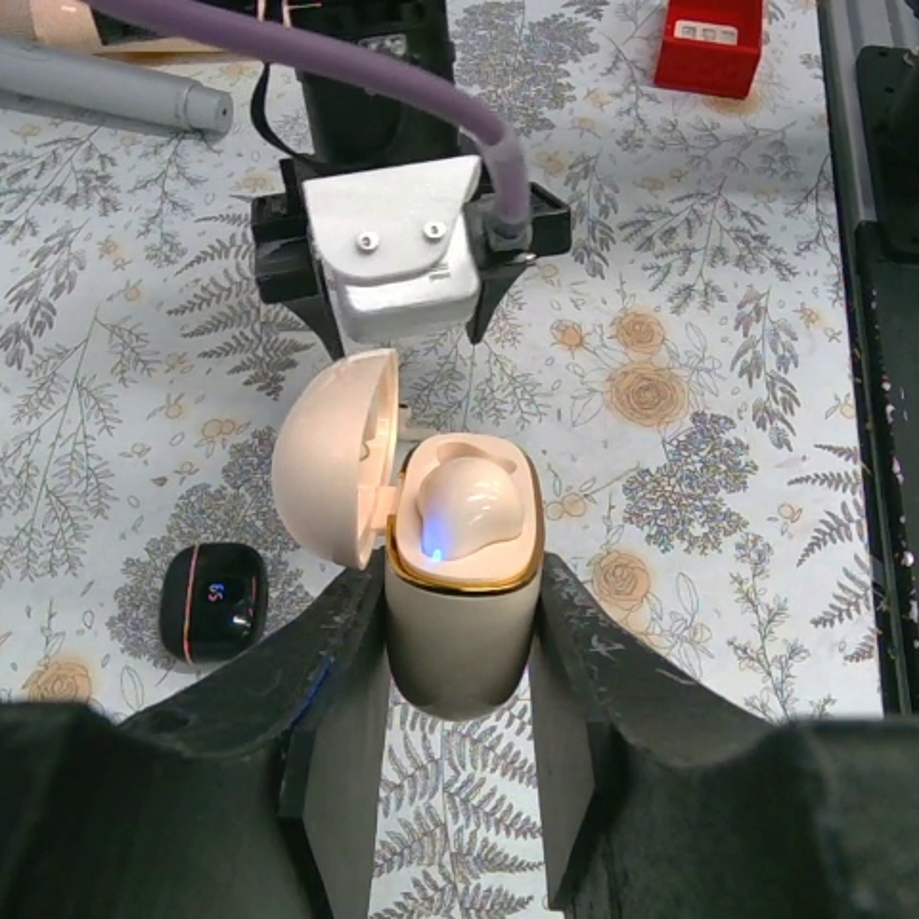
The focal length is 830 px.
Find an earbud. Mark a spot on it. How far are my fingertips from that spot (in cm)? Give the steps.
Where the fingertips would meet: at (458, 572), depth ~ 14.9 cm
Earbud: at (470, 502), depth ~ 11.3 cm
Forward = object depth - fingertip depth = 11.3 - 14.9 = -3.6 cm
Right of the fingertips ~ 0.2 cm
Down from the fingertips ~ -1.4 cm
Distance = sqrt(forward**2 + right**2 + down**2) = sqrt((-3.6)**2 + 0.2**2 + (-1.4)**2) = 3.9 cm
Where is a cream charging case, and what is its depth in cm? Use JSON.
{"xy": [458, 598], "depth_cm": 10.8}
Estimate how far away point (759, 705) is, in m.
0.348
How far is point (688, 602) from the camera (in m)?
0.372
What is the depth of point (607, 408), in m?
0.425
